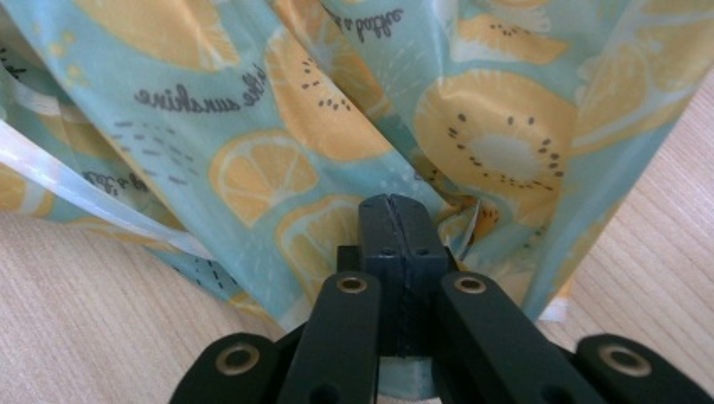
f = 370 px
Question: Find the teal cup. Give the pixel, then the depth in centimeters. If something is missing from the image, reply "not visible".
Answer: not visible

Question: I'd like the distance from the camera to the surface at x=246, y=191. (Unit: centimeters) Reply in plain English.
Answer: Its depth is about 10.1 centimeters.

Question: is the camera less than 28 centimeters away from the surface at x=607, y=278
(Y/N)
Answer: Y

